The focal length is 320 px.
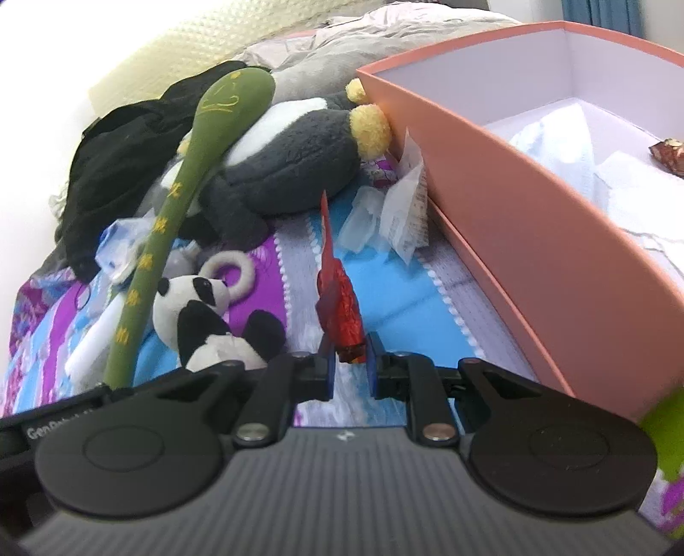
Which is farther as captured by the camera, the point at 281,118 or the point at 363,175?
the point at 363,175

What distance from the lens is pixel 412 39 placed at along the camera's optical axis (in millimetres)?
508

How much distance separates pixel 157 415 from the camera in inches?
2.14

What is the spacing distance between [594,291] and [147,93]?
2013 mm

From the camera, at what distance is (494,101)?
1.044 ft

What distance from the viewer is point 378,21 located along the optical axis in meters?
0.844

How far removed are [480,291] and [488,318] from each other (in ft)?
0.076

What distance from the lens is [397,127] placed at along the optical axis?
0.232 m

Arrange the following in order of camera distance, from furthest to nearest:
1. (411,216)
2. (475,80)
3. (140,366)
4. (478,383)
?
1. (475,80)
2. (140,366)
3. (411,216)
4. (478,383)

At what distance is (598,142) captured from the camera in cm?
24.7

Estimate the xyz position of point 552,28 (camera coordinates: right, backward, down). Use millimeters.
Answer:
(263, -255, -303)

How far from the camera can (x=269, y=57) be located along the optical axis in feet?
2.625

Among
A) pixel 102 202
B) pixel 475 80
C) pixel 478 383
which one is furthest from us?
pixel 102 202

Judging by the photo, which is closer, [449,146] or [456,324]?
[449,146]

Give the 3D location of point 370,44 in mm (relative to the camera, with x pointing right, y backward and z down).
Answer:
(44, -496, -417)

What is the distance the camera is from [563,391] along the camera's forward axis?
0.114m

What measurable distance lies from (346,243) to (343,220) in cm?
3.8

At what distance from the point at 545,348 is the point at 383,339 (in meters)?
0.105

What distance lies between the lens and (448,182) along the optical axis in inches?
7.13

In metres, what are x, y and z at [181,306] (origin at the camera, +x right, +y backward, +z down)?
(-0.111, -0.192, 0.028)

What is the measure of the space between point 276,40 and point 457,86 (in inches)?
34.51

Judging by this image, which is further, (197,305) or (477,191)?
(197,305)

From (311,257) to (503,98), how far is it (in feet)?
0.984
